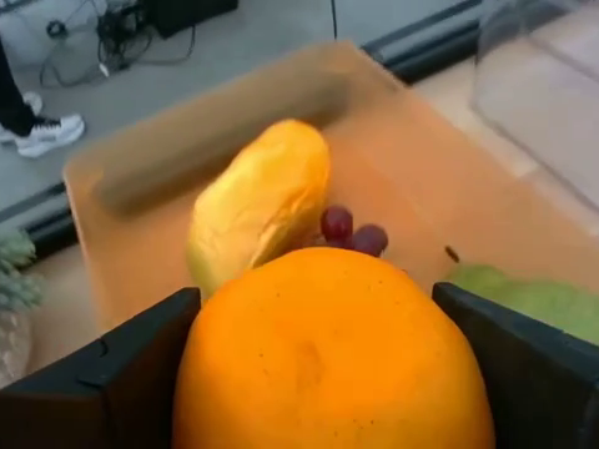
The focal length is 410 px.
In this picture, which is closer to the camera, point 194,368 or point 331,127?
point 194,368

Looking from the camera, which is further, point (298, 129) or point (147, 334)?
point (298, 129)

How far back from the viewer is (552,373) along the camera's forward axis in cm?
6.6

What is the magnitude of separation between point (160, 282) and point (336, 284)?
174 millimetres

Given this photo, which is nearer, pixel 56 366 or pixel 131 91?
pixel 56 366

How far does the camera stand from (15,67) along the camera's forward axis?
6.673 feet

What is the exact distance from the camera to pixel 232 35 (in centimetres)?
188.9

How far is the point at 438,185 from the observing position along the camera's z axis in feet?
0.791

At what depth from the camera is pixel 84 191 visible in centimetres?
21.6

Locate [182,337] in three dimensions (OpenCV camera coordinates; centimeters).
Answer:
(-2.6, 2.5, 8.7)

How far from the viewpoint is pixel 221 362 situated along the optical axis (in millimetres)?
73

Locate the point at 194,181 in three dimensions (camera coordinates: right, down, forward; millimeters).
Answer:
(-72, -29, 271)

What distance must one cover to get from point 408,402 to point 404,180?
0.663 feet

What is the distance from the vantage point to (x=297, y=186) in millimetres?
213

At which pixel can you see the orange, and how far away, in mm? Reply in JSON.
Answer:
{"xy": [330, 356], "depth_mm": 74}

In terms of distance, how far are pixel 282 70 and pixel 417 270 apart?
14.3 centimetres

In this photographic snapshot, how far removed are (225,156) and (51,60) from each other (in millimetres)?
2302

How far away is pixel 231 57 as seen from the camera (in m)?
1.793
